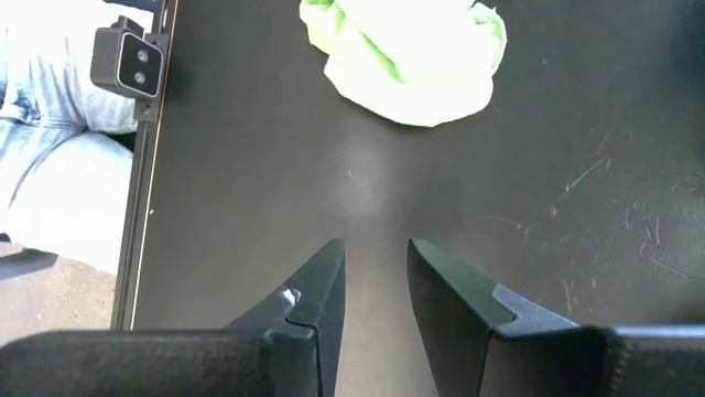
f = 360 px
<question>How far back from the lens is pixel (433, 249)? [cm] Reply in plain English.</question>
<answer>That's 9.4 centimeters.</answer>
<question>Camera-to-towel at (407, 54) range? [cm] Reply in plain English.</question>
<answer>I'd estimate 24.1 centimeters.</answer>
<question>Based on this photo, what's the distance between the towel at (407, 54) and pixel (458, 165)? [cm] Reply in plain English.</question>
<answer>Looks like 9.6 centimeters.</answer>
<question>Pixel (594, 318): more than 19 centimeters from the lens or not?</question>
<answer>yes</answer>
